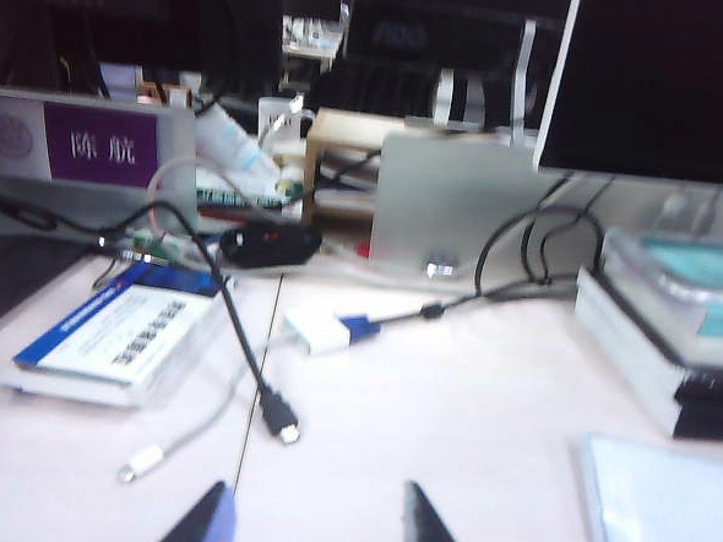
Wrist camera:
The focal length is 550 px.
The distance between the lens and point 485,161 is 24 in.
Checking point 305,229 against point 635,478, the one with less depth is point 635,478.
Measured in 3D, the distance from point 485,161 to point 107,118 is 15 in.
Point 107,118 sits 22 in from the camera.
